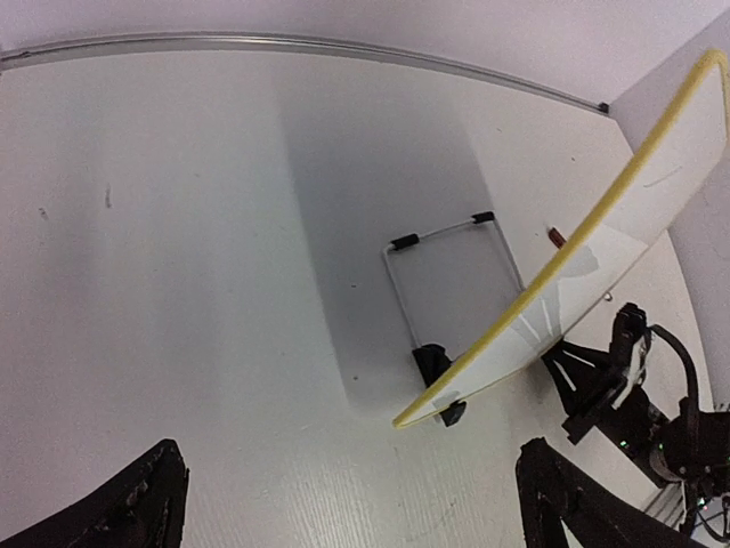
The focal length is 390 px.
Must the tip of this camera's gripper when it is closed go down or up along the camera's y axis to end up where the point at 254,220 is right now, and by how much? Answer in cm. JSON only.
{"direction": "up", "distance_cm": 9.2}

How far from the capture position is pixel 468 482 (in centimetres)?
31.5

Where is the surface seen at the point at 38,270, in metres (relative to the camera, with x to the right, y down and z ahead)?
(-0.262, 0.003, 0.247)

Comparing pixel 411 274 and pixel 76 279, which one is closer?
pixel 76 279

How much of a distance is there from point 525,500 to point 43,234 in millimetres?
368

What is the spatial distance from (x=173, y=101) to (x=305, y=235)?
0.20 m

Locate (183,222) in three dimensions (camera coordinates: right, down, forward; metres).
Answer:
(-0.146, -0.038, 0.306)

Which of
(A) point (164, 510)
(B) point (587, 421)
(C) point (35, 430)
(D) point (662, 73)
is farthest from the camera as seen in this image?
(D) point (662, 73)

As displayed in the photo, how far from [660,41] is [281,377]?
0.88 m

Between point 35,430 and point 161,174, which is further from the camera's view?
point 161,174

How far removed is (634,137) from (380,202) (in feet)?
2.56

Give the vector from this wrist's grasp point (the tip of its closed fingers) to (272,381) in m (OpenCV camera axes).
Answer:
(-0.065, 0.038, 0.197)

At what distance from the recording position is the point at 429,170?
1.385 feet

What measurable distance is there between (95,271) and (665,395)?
77.4cm

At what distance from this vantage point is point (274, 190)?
345mm

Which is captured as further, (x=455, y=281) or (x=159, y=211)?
(x=455, y=281)

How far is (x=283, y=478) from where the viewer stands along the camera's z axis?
267mm

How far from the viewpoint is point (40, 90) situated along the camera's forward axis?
291 millimetres

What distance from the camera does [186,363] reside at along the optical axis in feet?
0.89

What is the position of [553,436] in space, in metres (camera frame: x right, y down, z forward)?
(0.220, 0.188, 0.365)

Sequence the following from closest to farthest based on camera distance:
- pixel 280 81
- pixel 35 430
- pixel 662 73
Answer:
pixel 35 430, pixel 280 81, pixel 662 73

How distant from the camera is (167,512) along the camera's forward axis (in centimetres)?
7.9

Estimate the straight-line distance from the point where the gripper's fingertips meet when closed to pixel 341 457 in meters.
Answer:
0.22

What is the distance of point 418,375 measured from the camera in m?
0.34

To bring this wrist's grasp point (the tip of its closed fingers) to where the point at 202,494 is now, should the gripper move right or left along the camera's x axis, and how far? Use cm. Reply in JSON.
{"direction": "left", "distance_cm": 11.5}

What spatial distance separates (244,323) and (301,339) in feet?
0.16

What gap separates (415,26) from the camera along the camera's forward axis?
0.47 m
